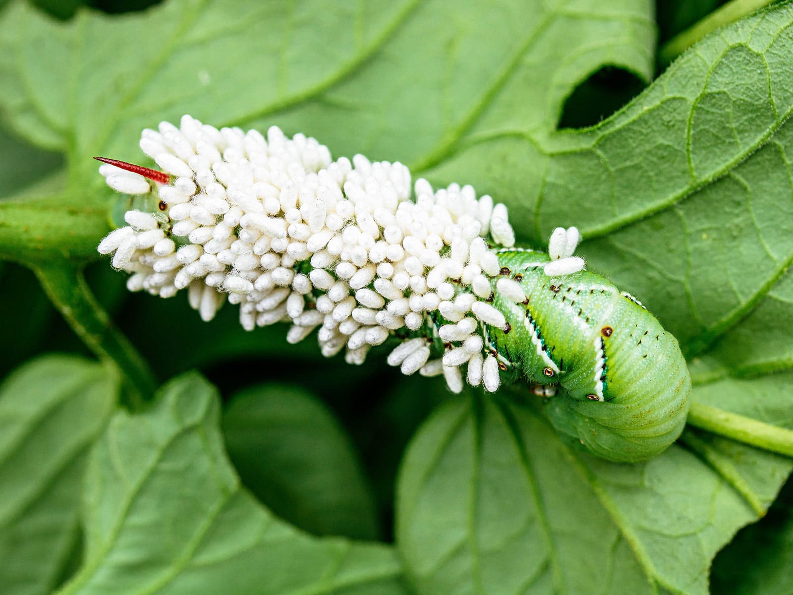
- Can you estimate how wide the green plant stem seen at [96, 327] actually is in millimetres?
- 4 millimetres
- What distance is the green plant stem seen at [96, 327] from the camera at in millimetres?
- 110 millimetres
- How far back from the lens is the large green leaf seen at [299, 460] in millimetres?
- 119 millimetres
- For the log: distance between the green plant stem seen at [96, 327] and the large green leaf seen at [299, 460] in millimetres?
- 28 millimetres
